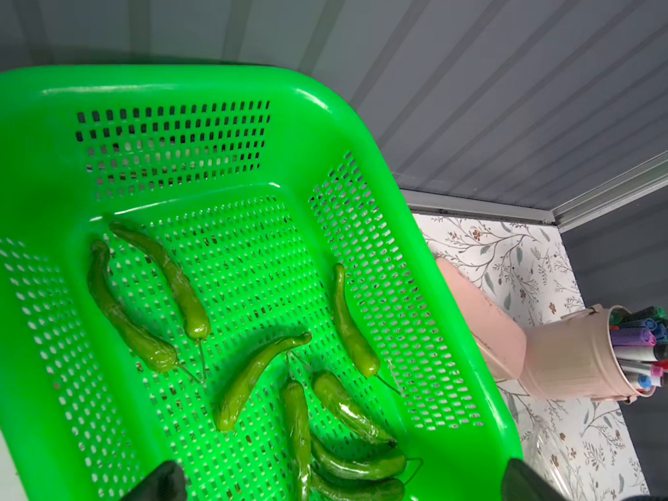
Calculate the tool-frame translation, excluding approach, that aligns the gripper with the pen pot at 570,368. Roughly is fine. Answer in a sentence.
Aligning the claw with the pen pot at 570,368 in the gripper's frame takes 265 mm to the right and 157 mm down.
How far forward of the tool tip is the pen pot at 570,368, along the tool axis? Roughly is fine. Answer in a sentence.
The forward offset of the pen pot from the gripper's fingertips along the tool axis is 235 mm.
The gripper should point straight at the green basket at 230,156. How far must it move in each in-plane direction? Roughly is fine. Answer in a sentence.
Centering the claw on the green basket means moving it 91 mm to the left and 56 mm up.
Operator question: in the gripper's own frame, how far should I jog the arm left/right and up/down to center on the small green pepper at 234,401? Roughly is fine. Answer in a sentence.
To line the gripper up with the small green pepper at 234,401 in its own frame, it should move 76 mm to the left and 87 mm down.
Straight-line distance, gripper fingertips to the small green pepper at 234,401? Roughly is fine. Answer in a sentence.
The gap from the gripper tips to the small green pepper at 234,401 is around 164 mm.
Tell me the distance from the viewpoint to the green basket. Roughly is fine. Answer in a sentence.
From the lens, the green basket is about 278 mm away.
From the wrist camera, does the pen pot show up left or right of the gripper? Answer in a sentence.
To line up with the pen pot, the gripper must shift right.
